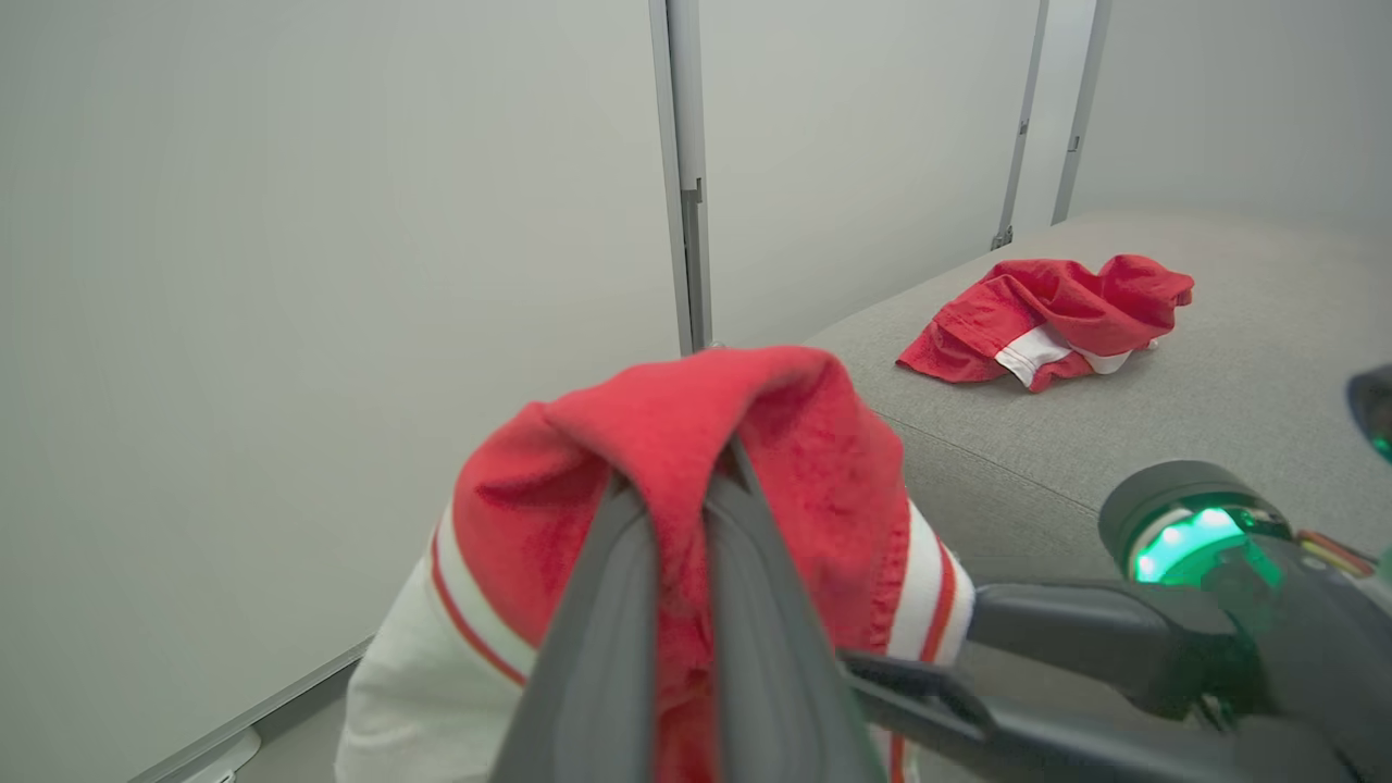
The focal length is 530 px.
Would you mind estimating how wide the red cloth at <1104, 311> is? Reply in plain English.
Answer: Roughly 11 centimeters.
